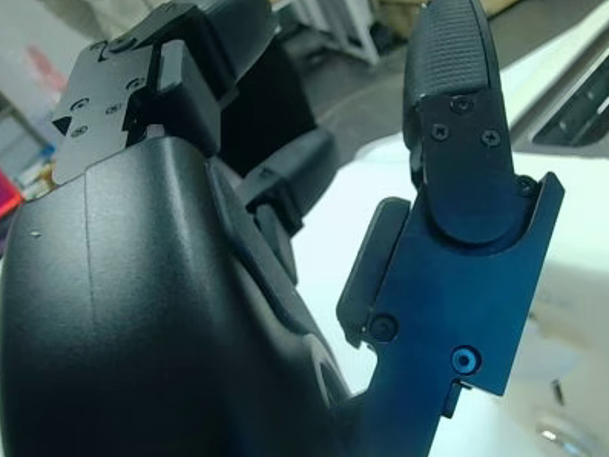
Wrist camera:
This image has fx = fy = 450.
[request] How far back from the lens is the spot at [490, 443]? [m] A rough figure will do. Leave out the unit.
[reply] 0.20
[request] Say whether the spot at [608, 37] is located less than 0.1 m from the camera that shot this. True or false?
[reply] false
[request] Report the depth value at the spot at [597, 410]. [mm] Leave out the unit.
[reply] 131
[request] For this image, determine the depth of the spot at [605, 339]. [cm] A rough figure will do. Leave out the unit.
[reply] 11
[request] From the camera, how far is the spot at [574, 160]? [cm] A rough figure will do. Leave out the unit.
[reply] 13
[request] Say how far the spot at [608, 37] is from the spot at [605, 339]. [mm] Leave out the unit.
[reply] 142
